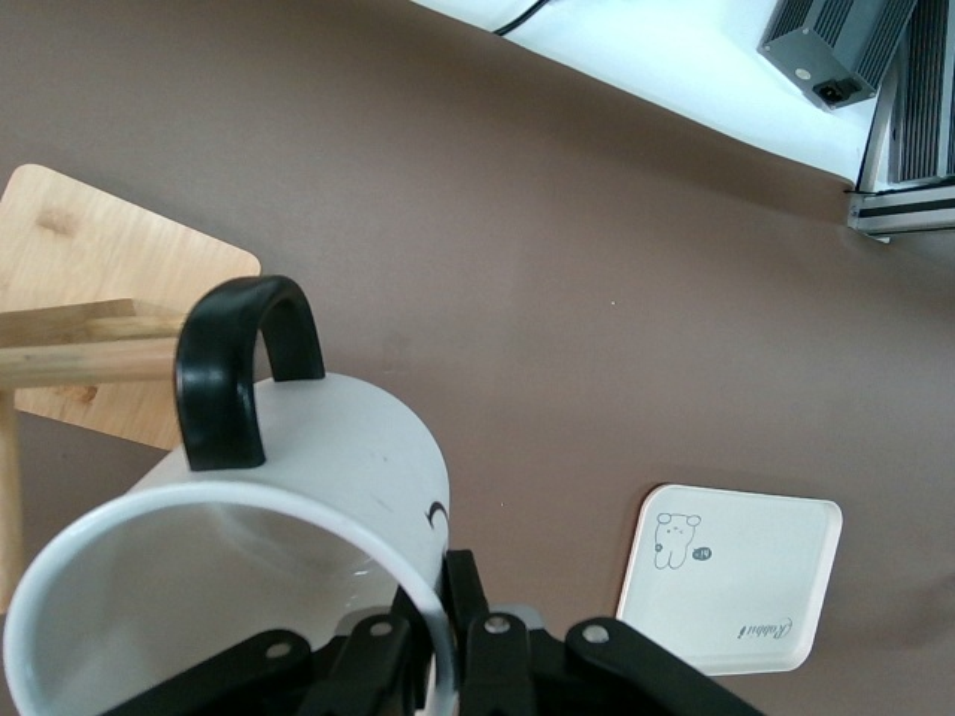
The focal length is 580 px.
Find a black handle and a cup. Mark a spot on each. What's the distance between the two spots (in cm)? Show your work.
Black handle: at (227, 319), depth ≈ 11.8 cm
Cup: at (230, 545), depth ≈ 18.8 cm
Difference in the image plane ≈ 7.5 cm
Depth difference = 18.8 − 11.8 = 7.0 cm
Total distance = √(difference in the image plane² + depth difference²) = √(7.5² + 7.0²) = 10.3 cm
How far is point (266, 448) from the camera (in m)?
0.13
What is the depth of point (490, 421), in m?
0.53
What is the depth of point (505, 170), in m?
0.51
